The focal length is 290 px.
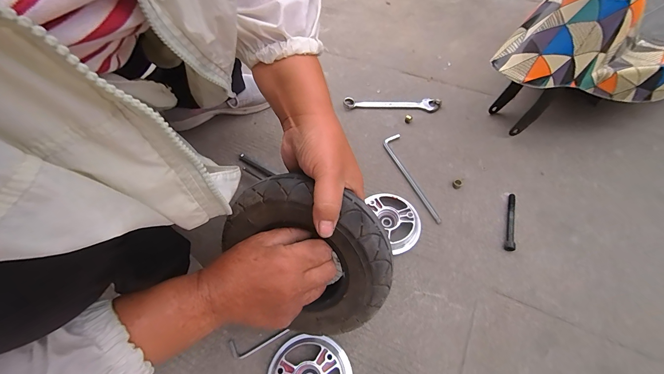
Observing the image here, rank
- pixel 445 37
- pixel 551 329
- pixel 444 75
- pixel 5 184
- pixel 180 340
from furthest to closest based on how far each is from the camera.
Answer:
pixel 445 37, pixel 444 75, pixel 551 329, pixel 180 340, pixel 5 184

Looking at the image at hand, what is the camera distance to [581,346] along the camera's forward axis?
0.38 m

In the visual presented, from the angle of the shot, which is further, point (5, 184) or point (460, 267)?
point (460, 267)

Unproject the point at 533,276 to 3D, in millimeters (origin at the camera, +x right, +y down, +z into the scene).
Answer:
(294, 130, 429)

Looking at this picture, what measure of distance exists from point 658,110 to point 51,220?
902mm

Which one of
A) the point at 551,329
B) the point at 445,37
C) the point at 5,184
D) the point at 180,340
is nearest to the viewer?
the point at 5,184

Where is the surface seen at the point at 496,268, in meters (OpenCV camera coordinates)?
(0.246, 0.121, 0.439)

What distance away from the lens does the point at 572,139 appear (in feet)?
1.82

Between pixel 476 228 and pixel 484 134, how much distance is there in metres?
0.21

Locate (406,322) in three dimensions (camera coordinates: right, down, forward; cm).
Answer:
(10.3, 18.7, 40.7)

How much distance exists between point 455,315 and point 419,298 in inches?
2.00

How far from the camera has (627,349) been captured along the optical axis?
375 millimetres

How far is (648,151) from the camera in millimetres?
531

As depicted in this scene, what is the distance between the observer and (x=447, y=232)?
0.47 metres

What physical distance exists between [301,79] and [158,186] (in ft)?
0.55

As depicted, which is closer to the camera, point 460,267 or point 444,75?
point 460,267

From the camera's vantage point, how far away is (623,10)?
0.38 meters

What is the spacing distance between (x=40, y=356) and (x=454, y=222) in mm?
486

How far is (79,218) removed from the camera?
0.11 metres

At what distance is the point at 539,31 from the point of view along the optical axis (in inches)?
16.23

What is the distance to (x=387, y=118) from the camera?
0.61 meters

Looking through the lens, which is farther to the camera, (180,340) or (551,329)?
(551,329)

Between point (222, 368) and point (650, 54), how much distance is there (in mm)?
760
